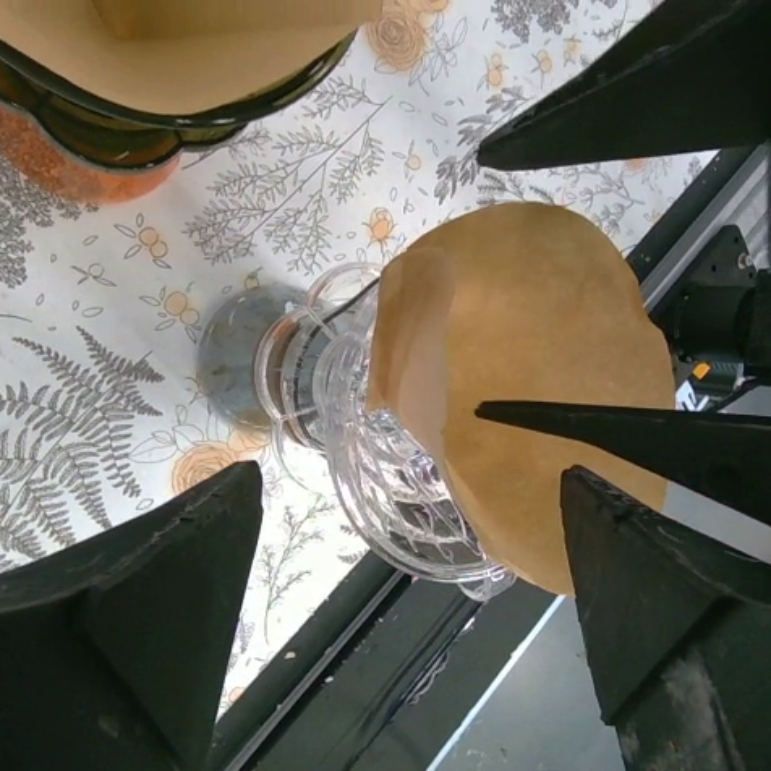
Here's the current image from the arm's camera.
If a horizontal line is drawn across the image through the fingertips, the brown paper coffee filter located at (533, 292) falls above it.
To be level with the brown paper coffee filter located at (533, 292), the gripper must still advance 0.065 metres.
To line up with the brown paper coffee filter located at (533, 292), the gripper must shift right.
